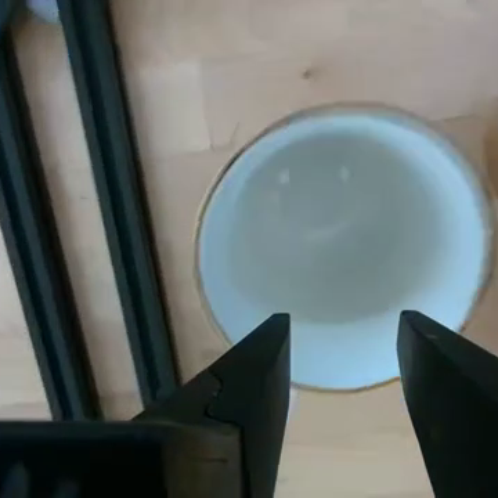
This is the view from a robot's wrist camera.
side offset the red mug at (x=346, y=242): 0.7 inches right
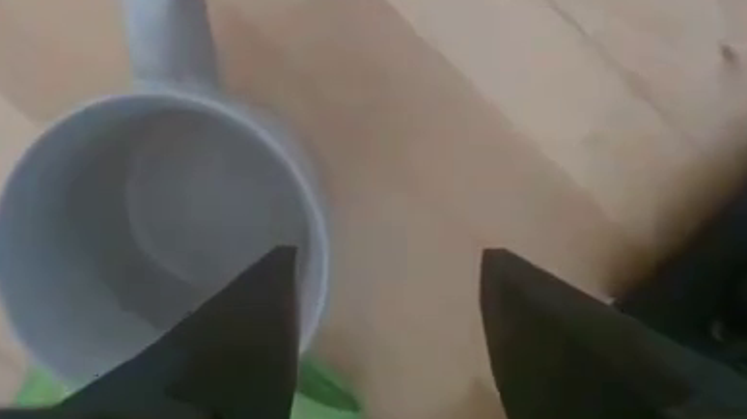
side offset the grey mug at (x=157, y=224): 3.4 inches left
